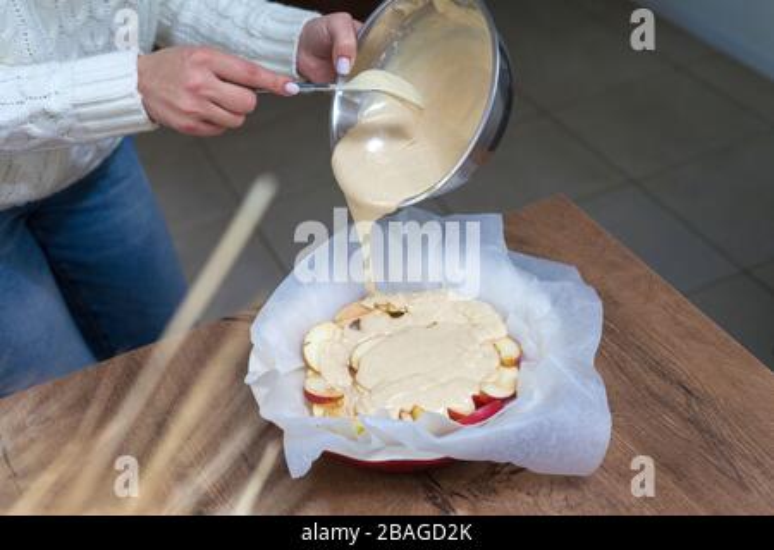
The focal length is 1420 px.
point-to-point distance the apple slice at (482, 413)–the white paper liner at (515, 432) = 0.07 m
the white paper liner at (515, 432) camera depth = 1.46 m
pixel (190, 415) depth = 1.60 m
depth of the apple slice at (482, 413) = 1.51 m
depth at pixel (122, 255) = 1.94 m
